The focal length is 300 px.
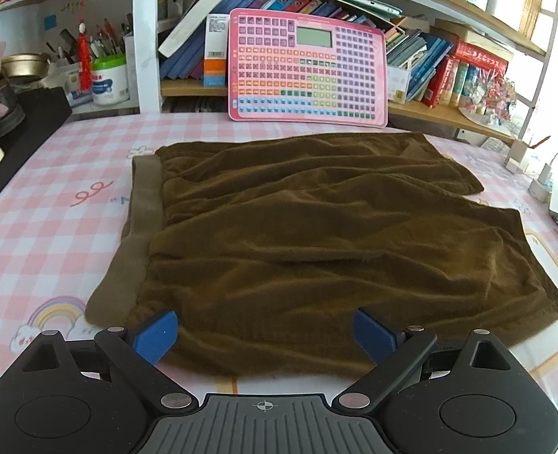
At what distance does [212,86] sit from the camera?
514 mm

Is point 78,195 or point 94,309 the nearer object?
point 94,309

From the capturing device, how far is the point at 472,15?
489mm

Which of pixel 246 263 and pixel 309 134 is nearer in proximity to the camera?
pixel 246 263

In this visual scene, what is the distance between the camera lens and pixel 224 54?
47.6cm

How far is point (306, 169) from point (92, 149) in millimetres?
325

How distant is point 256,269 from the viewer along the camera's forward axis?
0.223m

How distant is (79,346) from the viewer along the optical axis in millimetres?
76

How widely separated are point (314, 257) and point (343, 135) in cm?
31.1

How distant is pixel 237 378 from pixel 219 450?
0.514 feet

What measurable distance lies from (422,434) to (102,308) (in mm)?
199

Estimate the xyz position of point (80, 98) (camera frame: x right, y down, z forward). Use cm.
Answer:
(-43.2, -28.8, 51.9)

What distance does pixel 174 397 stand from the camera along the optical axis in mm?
58

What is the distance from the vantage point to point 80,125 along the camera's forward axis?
458mm

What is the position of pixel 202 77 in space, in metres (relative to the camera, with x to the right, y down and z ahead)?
(-0.150, -0.302, 0.545)

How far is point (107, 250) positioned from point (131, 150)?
0.665ft

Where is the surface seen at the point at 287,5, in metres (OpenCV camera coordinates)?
(0.022, -0.431, 0.477)

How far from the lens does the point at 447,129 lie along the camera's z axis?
64.5cm

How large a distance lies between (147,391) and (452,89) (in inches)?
35.59

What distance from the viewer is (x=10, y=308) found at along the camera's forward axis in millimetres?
185

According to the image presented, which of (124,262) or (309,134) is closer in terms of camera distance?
(124,262)

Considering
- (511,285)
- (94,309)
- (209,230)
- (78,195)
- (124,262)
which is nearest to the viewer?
(94,309)

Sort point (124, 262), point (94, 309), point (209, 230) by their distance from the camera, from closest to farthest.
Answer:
point (94, 309) < point (124, 262) < point (209, 230)
